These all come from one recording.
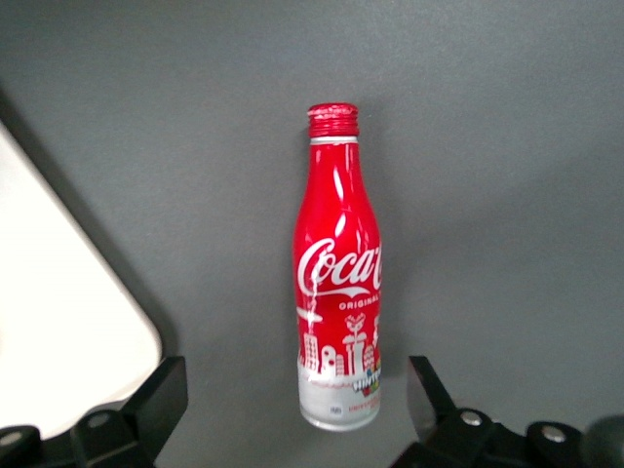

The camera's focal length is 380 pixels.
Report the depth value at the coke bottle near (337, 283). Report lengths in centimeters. 19.7 cm
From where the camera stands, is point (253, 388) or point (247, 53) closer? point (247, 53)
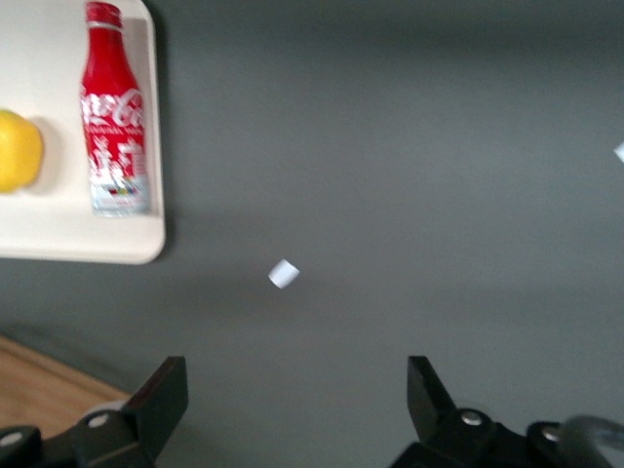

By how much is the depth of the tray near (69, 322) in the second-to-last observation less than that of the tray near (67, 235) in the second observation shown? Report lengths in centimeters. 15.2 cm
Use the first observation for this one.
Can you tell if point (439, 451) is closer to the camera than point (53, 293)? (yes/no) yes
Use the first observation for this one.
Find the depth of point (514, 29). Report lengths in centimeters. 21.8 cm
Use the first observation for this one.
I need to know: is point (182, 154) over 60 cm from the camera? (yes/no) no
